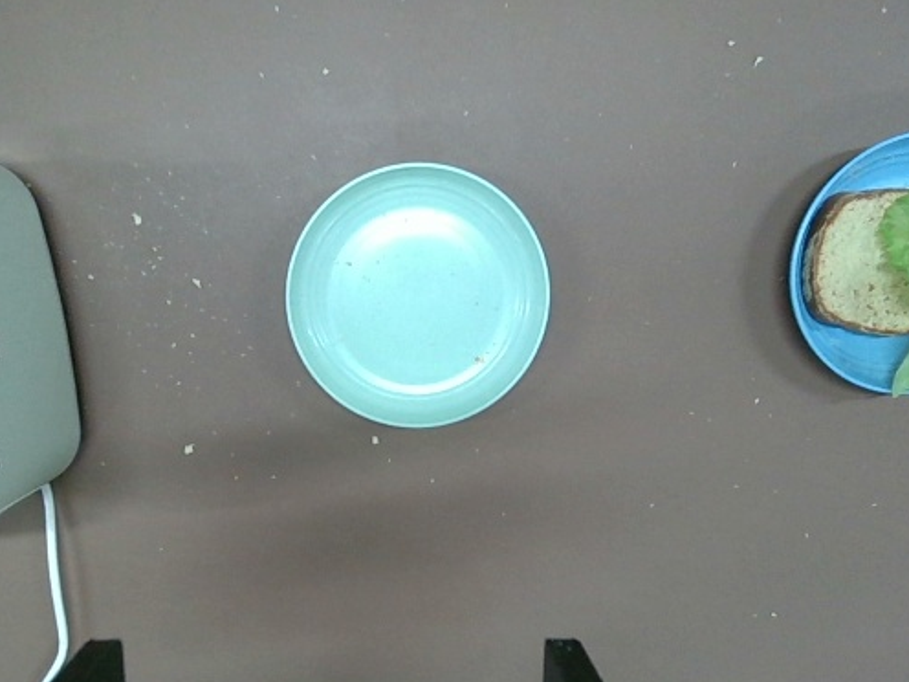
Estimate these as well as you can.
> Determine the physical width of the blue plate near [418, 285]. Round it.
About 20 cm
> Could you estimate how far the slice near [854, 290] is from the camera? Round it.
About 54 cm
